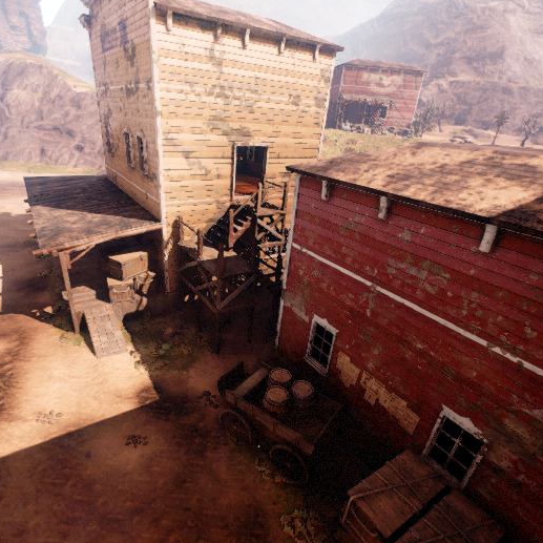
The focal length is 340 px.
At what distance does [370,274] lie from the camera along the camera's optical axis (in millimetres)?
7992

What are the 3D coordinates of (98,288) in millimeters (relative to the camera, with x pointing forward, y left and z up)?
(14683, 7826, -781)

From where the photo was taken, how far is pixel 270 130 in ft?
49.0

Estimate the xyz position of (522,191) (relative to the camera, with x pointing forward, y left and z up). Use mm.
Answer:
(6004, -4194, 1314)

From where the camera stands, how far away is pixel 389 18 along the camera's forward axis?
253 feet

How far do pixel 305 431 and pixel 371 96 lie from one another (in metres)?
44.3

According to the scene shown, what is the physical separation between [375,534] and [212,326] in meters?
9.93

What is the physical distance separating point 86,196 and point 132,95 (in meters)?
6.09

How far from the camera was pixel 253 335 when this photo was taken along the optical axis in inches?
559

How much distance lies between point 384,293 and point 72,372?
1049cm

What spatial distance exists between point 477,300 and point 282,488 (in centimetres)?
636

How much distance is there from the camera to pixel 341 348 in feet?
30.0

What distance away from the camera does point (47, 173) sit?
4178 centimetres

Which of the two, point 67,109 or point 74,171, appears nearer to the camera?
point 74,171

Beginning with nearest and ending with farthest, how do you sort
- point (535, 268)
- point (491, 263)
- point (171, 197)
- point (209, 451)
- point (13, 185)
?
point (535, 268), point (491, 263), point (209, 451), point (171, 197), point (13, 185)

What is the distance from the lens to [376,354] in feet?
26.9

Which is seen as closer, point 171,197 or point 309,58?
point 171,197

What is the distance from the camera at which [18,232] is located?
74.2 ft

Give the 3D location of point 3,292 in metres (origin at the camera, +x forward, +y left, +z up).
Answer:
(15.34, 12.83, -1.02)

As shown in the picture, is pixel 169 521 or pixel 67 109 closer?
pixel 169 521

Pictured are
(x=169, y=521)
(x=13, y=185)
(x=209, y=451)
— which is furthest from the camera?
(x=13, y=185)

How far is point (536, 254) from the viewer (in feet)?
17.7

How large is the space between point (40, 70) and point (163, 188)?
57.2m
